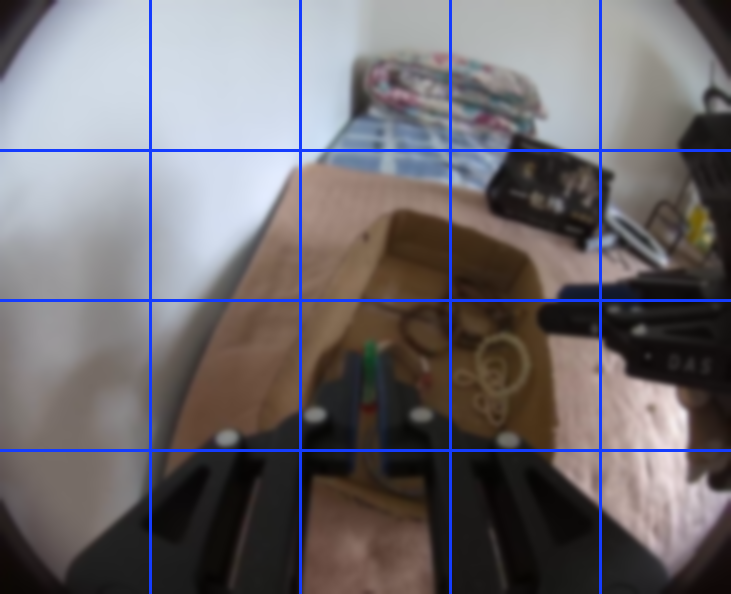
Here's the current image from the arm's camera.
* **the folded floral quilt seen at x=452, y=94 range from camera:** 84.2 centimeters.
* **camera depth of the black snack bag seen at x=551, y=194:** 38.9 centimeters.
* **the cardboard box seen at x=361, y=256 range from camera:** 26.3 centimeters.
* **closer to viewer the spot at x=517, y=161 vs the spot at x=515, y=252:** The spot at x=515, y=252.
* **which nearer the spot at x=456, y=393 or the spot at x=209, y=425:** The spot at x=209, y=425.
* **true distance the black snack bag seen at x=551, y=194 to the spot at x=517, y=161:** 8.6 centimeters.
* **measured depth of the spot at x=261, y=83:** 26.3 centimeters.
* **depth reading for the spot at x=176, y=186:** 18.0 centimeters.
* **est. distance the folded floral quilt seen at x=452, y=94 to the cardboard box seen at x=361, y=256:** 96.7 centimeters.
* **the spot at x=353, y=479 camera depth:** 16.2 centimeters.
